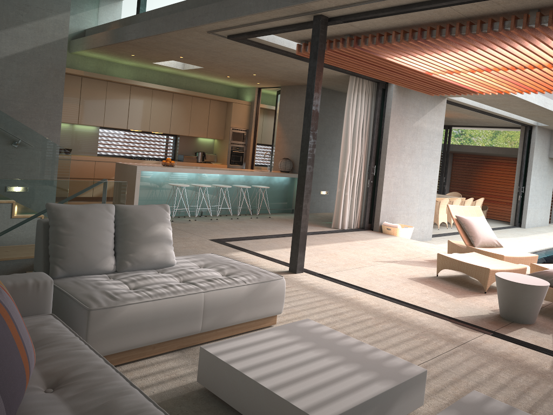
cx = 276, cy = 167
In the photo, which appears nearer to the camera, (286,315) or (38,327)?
(38,327)

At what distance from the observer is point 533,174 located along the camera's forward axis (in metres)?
15.2

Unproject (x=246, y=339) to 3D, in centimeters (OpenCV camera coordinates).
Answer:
(-18, 102, 284)

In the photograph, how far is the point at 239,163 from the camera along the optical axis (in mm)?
12236

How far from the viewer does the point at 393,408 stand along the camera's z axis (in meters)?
2.43

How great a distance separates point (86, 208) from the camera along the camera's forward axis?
3345mm

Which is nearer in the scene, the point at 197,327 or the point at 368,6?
the point at 197,327

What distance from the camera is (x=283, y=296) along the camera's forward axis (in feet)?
12.3

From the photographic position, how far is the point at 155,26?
285 inches

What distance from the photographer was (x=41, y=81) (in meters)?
6.89

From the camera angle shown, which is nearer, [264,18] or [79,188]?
[79,188]

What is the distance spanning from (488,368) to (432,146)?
7.71 m

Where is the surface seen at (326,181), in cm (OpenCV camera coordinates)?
(120, 33, 1150)

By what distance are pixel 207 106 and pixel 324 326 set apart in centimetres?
909

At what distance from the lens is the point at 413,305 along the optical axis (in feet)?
15.4

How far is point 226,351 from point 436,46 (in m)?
4.41

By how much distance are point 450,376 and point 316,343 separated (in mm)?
1012

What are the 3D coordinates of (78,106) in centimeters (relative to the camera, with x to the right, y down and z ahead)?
(-395, -121, 951)

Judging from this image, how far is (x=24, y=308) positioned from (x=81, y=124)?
25.8 ft

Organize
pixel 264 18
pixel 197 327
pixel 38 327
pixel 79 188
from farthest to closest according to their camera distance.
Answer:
pixel 264 18
pixel 79 188
pixel 197 327
pixel 38 327

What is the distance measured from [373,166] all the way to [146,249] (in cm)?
656

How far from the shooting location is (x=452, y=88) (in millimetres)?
8550

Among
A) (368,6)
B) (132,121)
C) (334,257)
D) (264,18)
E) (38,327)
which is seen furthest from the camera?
(132,121)
